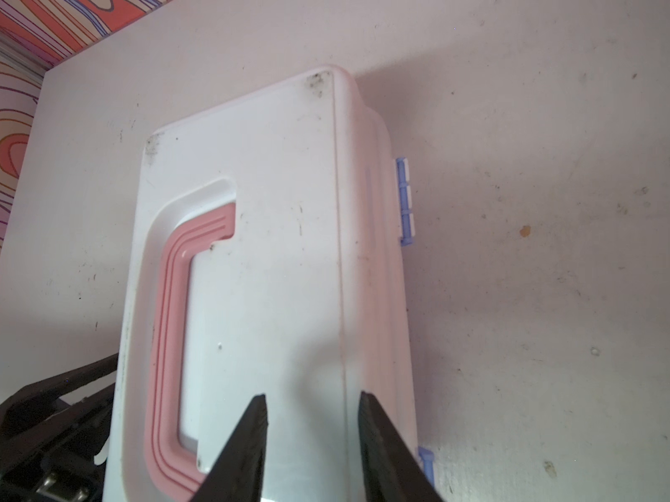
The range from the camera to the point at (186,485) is 11.9 cm.
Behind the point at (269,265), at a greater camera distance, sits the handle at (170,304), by 2.1 cm.
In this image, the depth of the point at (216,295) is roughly 12.7 cm.
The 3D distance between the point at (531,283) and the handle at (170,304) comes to 22.5 cm.
